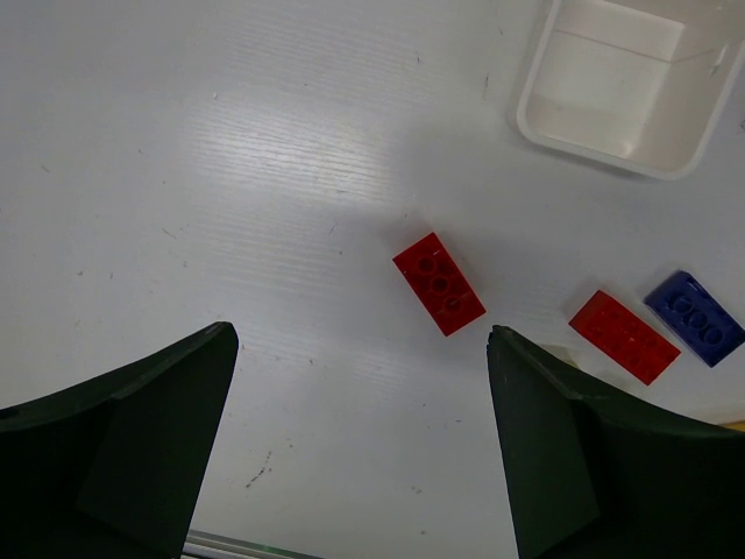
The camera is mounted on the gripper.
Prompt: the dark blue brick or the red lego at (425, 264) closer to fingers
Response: the red lego

